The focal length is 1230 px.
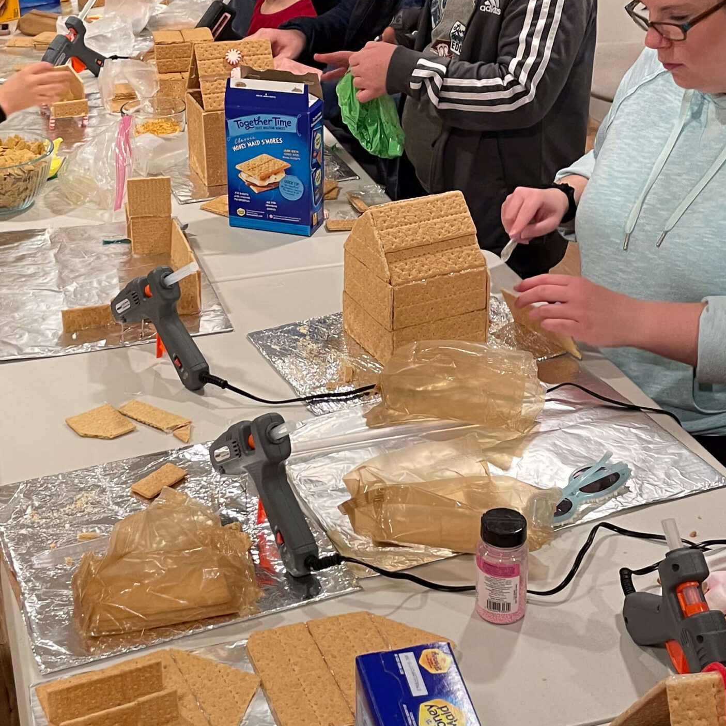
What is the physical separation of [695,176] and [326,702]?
1.01m

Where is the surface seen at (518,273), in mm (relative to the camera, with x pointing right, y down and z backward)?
(305, -177, -2481)

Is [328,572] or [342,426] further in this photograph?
[342,426]

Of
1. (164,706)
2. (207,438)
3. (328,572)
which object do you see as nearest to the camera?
(164,706)

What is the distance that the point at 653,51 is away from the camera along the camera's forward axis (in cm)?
199

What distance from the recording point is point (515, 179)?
8.62ft

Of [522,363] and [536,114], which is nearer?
[522,363]

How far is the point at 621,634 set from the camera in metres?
1.36

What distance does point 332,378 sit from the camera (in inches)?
72.3

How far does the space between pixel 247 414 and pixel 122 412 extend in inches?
7.1

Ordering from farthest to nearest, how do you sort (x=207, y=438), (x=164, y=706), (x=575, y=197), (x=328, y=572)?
(x=575, y=197) → (x=207, y=438) → (x=328, y=572) → (x=164, y=706)

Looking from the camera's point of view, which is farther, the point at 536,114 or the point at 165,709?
the point at 536,114

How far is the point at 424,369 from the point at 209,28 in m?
1.90

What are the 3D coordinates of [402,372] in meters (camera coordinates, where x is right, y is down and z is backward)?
(0.05, 0.01, -1.74)

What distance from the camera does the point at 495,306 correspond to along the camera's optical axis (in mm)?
2055

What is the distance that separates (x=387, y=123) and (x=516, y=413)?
1.28 meters

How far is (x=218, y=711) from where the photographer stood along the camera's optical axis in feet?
4.03

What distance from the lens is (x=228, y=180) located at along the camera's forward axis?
236 cm

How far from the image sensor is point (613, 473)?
1589mm

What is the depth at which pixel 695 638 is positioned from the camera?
1.20 m

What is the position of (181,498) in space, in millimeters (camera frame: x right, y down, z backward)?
(-216, 161, -1438)

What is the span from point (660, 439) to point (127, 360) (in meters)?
0.79

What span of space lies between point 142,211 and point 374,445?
0.77m
